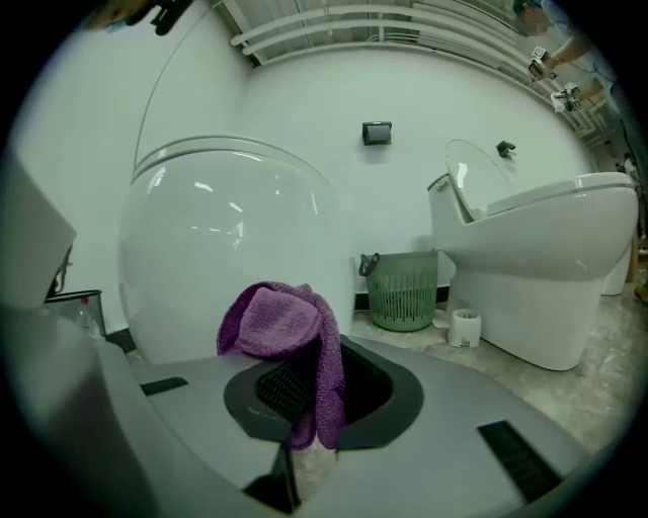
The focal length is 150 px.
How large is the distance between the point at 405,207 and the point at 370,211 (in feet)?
0.69

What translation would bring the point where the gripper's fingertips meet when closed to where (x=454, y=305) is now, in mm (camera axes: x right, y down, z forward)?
(576, 149, 439)

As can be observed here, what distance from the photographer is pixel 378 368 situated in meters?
0.06

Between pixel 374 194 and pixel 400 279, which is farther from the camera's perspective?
pixel 374 194

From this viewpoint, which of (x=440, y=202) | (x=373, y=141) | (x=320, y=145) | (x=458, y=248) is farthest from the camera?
(x=320, y=145)

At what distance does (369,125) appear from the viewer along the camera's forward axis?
71.9 cm

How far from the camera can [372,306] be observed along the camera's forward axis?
2.069ft

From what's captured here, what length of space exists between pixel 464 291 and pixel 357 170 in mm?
841

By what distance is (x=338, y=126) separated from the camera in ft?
2.79

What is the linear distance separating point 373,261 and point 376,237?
1.063ft

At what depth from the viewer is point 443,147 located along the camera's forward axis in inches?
28.86

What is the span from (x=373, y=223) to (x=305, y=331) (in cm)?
83.7

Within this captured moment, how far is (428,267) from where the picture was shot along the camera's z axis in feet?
1.68

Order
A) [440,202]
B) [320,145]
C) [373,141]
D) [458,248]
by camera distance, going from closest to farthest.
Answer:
1. [458,248]
2. [440,202]
3. [373,141]
4. [320,145]

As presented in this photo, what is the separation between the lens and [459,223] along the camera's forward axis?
43.0 centimetres

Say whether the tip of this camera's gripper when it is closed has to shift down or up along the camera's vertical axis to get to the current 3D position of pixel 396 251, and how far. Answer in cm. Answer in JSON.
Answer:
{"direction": "up", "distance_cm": 9.9}

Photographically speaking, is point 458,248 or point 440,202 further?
point 440,202

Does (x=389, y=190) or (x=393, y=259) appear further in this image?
(x=389, y=190)

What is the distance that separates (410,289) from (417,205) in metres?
0.55

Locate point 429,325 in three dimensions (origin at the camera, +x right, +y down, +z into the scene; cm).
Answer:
(43.7, 27.6, 54.1)

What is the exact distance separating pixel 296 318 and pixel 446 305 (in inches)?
37.93

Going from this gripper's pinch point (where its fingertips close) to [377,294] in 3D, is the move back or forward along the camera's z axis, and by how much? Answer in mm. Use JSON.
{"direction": "forward", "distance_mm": 481}

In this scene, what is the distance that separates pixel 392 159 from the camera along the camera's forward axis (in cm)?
80.1

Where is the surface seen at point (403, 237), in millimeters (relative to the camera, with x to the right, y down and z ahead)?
(439, -126, 804)

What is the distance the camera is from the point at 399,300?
1.744ft

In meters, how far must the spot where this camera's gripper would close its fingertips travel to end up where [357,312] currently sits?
0.76

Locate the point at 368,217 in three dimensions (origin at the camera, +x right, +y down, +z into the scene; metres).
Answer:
(0.242, -0.243, 0.838)
